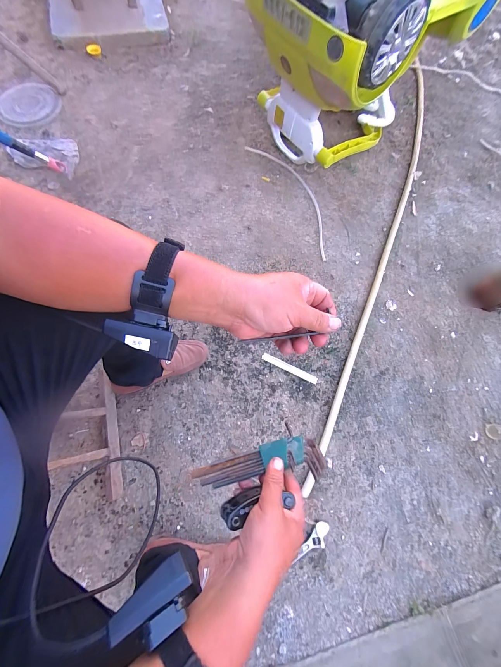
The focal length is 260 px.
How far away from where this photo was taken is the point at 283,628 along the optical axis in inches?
22.65

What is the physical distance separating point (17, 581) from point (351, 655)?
2.266 ft

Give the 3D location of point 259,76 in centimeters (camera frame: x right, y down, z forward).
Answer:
(3.6, -107.6, 108.8)

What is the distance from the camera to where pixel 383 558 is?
2.045ft

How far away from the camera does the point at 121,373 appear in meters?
0.581

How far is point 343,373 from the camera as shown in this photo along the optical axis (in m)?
0.759

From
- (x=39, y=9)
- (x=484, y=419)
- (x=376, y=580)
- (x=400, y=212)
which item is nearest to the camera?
(x=376, y=580)

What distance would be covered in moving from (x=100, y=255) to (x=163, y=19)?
187.5 centimetres

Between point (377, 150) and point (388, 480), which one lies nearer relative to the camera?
point (388, 480)

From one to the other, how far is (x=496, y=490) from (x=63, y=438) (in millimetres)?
1122

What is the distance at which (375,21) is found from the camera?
20.20 inches

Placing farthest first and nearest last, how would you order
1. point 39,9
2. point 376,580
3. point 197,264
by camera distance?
point 39,9 > point 376,580 > point 197,264

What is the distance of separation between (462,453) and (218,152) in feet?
4.256

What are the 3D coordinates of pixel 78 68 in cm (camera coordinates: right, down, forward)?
(-84.6, -130.1, 128.0)

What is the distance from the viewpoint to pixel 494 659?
55.3 cm

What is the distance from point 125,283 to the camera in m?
0.250

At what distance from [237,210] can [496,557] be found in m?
1.211

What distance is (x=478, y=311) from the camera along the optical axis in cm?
81.0

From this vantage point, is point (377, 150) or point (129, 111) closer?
point (377, 150)

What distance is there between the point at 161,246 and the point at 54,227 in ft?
0.290

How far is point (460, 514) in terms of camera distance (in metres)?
0.654

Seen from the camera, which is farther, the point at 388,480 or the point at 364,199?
the point at 364,199

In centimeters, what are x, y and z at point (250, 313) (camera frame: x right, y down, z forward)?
(0.0, -2.1, 26.3)
